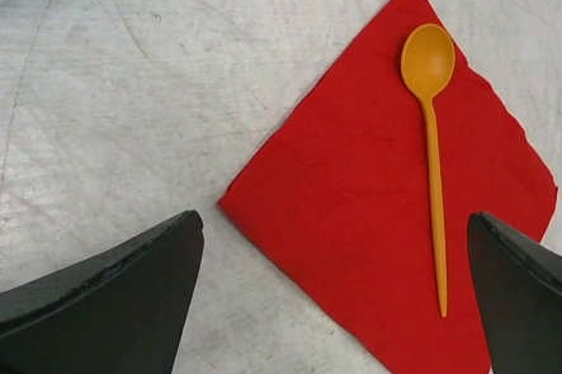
**gripper to the spoon: go left or go right?**
That's right.

**Is the robot's tool lined up with the napkin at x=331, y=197, allowing 5 cm of error? Yes or no?**
no

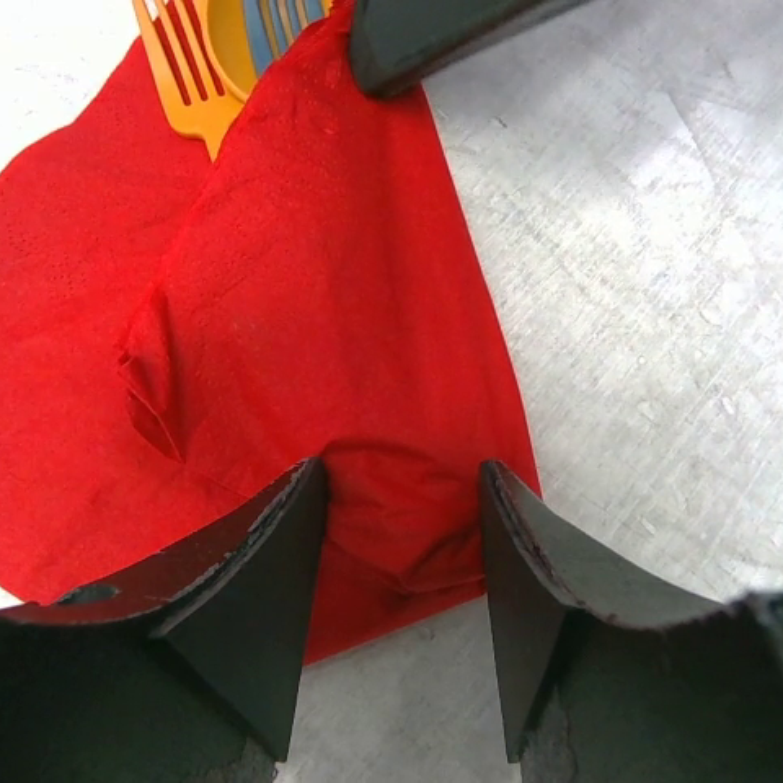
**gripper to the fork at x=198, y=106: go left or go right?**
That's left.

